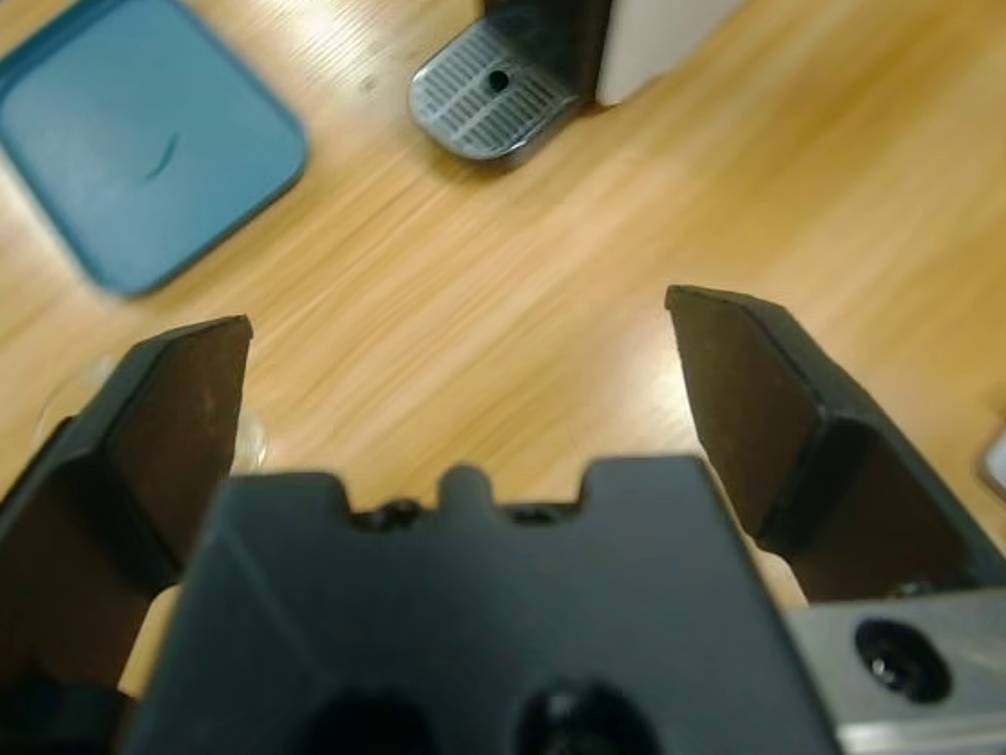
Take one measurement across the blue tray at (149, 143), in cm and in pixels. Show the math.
True span: about 16.6 cm
Edge pixels: (40, 202), (234, 57)
Span in the image = sqrt((234 - 40)^2 + (202 - 57)^2) = 242 px
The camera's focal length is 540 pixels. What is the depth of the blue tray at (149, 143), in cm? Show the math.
Distance from the camera = focal length * true span / span in the image = 540 * 16.6 / 242 = 37.0 cm
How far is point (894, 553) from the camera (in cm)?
6.8
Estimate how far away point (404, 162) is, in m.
0.346
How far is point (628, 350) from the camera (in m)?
0.303
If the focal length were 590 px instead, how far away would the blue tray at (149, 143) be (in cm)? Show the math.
Distance from the camera = focal length * true span / span in the image = 590 * 16.6 / 242 = 40.5 cm
